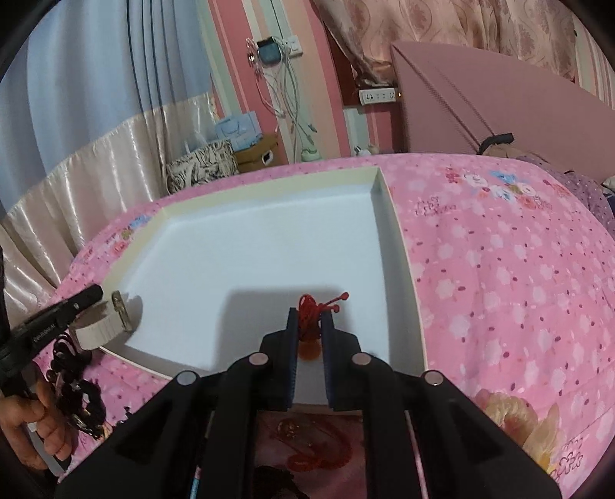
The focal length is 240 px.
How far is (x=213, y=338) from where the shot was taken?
0.166m

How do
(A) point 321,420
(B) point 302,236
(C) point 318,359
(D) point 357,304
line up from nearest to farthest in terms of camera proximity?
(A) point 321,420
(C) point 318,359
(D) point 357,304
(B) point 302,236

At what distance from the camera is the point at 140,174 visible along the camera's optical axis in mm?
523

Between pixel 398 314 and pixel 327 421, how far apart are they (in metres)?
0.081

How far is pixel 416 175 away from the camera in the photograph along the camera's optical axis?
27.0 cm

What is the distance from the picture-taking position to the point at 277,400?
0.062m

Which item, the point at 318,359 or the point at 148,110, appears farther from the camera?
the point at 148,110

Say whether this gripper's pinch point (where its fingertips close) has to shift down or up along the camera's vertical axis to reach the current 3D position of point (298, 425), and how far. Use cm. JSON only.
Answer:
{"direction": "down", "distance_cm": 6.0}

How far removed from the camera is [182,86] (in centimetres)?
68.9

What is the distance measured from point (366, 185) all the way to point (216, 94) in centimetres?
99.6

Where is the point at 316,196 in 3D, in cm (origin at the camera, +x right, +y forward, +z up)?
(1.0, 28.2, 6.8)

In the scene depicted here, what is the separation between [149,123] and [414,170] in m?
0.700

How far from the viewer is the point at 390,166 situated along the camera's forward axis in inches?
12.01

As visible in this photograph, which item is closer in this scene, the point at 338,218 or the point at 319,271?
the point at 319,271

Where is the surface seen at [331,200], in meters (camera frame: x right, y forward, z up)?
(0.027, 0.274, 0.061)

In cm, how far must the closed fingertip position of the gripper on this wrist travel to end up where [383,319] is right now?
5.4

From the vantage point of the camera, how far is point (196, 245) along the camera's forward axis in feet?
0.892

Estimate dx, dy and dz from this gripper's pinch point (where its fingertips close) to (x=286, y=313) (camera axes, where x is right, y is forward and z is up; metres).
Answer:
(-0.017, 0.042, -0.009)

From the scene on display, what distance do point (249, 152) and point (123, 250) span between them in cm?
58.5

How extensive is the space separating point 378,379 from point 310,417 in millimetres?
73

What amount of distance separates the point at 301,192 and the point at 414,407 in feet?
0.849

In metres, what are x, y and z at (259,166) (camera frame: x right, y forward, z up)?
(-0.184, 0.843, 0.324)

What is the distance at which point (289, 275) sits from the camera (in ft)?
0.661

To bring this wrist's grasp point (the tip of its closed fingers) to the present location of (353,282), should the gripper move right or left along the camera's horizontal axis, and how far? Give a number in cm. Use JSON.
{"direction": "right", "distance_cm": 3.3}

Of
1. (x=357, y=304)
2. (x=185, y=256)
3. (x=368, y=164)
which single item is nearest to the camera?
(x=357, y=304)

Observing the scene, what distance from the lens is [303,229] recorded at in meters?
0.245
